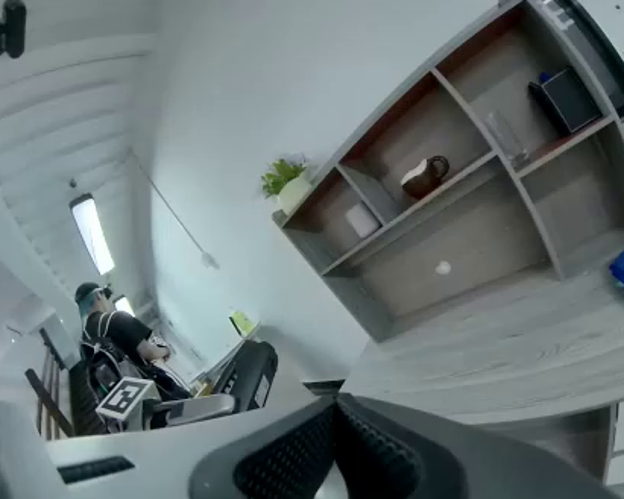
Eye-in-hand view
Relative to the camera, point (548, 216) sits at a depth of 1.4 feet.
The z-distance from the camera to point (167, 334) is 14.0 feet.
From the lens, point (234, 296) is about 5.6 feet away.
Point (393, 257) appears at a camera distance of 2.5 feet.
